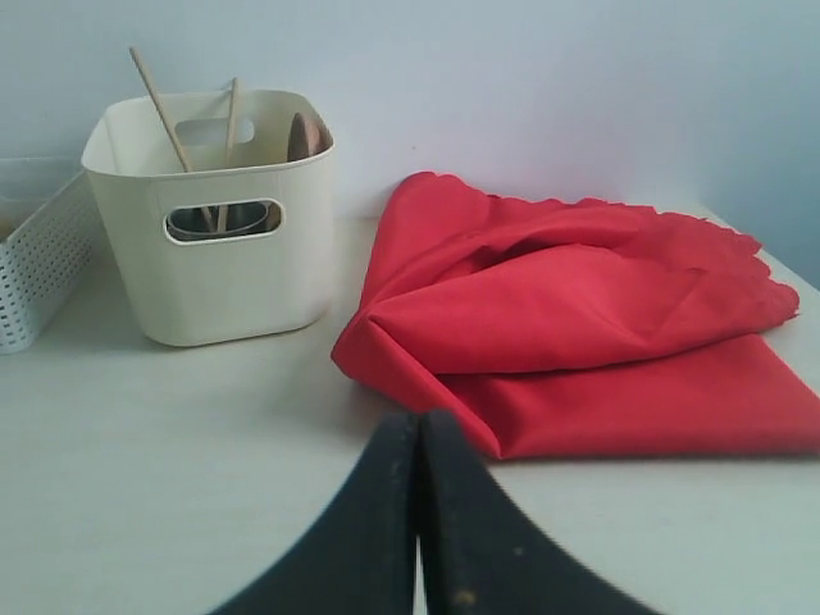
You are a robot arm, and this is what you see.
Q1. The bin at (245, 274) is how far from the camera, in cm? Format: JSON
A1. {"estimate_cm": 46.7}

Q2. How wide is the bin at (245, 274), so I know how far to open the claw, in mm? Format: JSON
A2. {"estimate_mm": 160}

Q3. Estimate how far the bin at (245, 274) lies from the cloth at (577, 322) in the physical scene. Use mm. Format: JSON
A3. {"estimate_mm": 242}

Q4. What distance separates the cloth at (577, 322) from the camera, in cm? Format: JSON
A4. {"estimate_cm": 44.0}

